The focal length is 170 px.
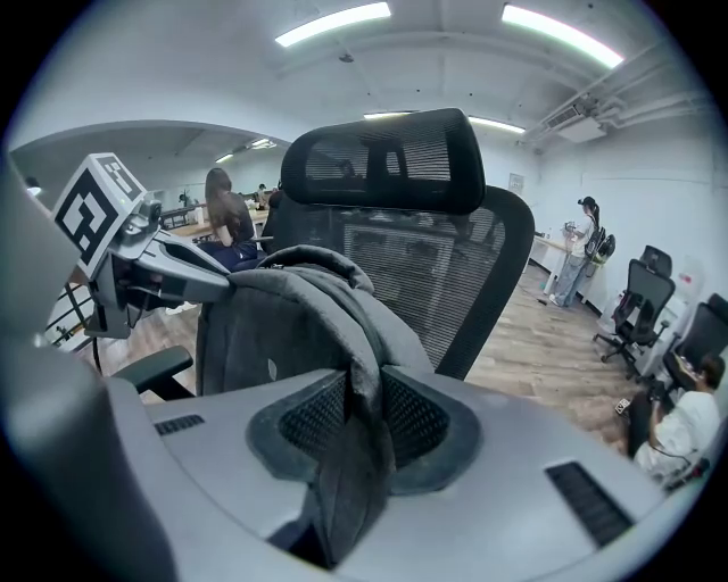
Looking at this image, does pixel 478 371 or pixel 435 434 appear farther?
pixel 478 371

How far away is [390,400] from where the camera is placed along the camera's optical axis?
93 millimetres

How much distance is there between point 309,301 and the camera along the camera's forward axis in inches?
4.51

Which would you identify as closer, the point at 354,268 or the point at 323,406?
the point at 323,406

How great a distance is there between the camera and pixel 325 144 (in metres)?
0.261

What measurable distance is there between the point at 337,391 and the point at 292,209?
39.4 centimetres

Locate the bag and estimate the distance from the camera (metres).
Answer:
(286,331), 0.129 metres

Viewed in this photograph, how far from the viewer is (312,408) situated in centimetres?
6.9

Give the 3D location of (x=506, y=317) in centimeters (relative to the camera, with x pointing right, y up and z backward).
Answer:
(147.2, -33.1, -148.9)

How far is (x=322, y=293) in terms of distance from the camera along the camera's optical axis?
122 mm

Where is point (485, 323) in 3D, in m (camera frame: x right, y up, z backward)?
(0.183, -0.057, -0.230)

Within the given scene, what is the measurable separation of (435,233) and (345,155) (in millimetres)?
205

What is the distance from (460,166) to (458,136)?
1.59 inches

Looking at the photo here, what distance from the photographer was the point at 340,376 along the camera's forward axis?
0.093 m

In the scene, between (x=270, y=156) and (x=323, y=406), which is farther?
(x=270, y=156)

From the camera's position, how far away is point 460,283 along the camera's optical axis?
0.251 metres

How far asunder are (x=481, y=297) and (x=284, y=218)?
0.441 m

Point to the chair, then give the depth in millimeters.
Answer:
(432, 263), 261 millimeters

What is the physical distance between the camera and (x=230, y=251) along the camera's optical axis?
3.689 feet
